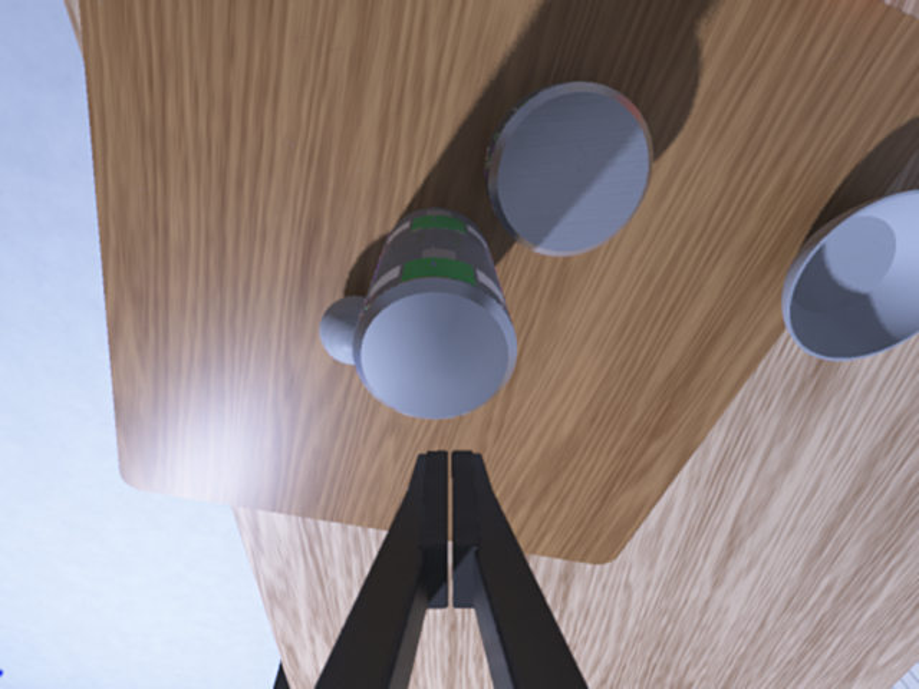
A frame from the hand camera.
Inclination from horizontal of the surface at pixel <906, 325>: 66°
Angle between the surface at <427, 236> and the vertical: 0°
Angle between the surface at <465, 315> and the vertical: 90°
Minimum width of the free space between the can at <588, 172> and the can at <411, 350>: 0.5 inches
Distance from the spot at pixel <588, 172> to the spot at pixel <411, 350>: 5.3 inches
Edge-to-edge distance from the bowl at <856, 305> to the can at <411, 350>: 7.0 inches
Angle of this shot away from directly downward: 30°
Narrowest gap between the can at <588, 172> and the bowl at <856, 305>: 4.2 inches
